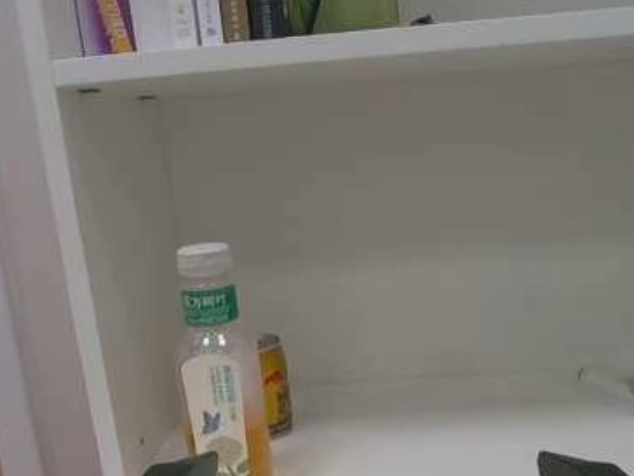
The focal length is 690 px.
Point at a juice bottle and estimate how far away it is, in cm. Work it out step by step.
Pixel: (222, 405)
Edges: (179, 381), (257, 369)
Size in the image = √((257 - 179)² + (381 - 369)²) = 79 px
Actual size ≈ 5.8 cm
Distance = focal length × actual size / size in the image = 690 × 5.8 / 79 = 50.7 cm
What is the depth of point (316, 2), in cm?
57.4
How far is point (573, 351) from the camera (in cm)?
76.6
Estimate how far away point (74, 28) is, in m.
0.522
